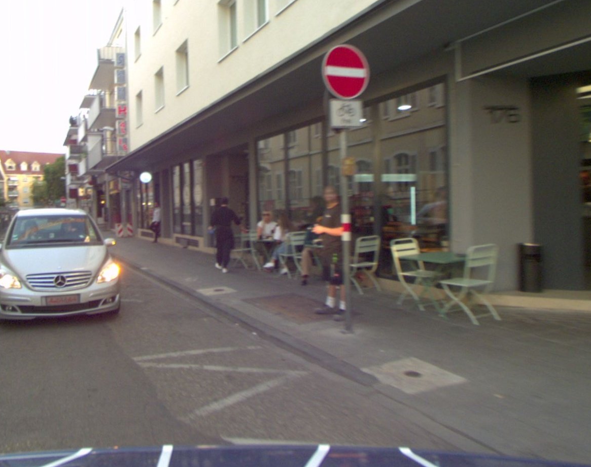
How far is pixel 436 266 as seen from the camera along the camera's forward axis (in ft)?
21.7

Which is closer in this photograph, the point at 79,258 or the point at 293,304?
the point at 79,258

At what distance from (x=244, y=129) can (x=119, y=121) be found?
18.4 m

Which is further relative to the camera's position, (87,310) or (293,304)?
(293,304)

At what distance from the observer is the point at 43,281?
531cm

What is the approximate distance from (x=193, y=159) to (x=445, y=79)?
32.9ft

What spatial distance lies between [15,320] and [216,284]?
471cm

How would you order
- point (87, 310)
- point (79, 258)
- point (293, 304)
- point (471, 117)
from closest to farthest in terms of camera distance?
point (87, 310) → point (79, 258) → point (471, 117) → point (293, 304)

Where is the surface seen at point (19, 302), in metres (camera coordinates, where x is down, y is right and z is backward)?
(0.90, -3.48, -5.15)

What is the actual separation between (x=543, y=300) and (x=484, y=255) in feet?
2.92

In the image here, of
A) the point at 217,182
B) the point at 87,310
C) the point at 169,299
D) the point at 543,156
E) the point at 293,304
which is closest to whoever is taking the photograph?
the point at 87,310

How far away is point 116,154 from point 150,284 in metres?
21.6

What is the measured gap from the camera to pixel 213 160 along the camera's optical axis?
47.6 feet

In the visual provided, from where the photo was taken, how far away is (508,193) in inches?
268

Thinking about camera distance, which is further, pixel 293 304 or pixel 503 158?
pixel 293 304

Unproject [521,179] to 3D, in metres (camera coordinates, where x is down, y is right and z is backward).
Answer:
(-0.70, 2.68, -6.93)

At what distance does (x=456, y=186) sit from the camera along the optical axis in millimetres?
6735

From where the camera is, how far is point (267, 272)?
384 inches

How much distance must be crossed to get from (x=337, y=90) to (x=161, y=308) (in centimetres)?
449

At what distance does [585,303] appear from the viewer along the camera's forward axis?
23.3 ft

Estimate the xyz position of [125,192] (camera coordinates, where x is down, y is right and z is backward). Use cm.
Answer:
(-244, -1034, -2594)

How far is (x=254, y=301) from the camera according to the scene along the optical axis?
787cm

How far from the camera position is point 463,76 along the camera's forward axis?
257 inches
